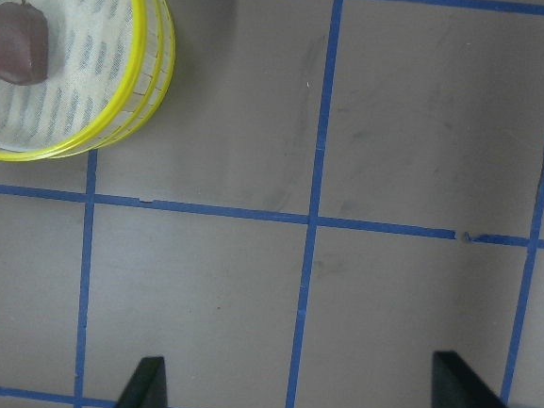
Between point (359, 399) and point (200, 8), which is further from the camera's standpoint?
point (359, 399)

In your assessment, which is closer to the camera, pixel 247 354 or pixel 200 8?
pixel 200 8

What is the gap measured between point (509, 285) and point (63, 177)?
1.636 ft

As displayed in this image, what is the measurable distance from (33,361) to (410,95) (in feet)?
1.683

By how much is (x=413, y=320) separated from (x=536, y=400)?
0.171 metres

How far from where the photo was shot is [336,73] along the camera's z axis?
45.1 centimetres

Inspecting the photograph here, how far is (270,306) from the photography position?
1.591 ft

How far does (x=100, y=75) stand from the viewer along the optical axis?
1.222 feet

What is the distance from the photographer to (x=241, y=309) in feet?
1.595

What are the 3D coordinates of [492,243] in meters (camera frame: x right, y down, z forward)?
(0.236, 0.042, 0.470)

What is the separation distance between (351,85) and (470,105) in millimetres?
125

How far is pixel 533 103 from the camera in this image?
44.8 centimetres

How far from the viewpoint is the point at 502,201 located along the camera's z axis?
463mm

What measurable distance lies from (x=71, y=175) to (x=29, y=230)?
0.079 m

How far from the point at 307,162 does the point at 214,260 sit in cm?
14.8

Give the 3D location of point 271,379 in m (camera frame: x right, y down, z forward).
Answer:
(-0.001, 0.199, 0.496)

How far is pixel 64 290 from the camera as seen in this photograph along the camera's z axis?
1.598ft

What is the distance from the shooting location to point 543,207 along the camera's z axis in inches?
18.21

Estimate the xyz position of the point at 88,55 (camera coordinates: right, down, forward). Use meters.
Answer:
(-0.158, -0.128, 0.370)

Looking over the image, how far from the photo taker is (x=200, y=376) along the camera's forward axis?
0.497 metres

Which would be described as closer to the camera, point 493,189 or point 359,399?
point 493,189
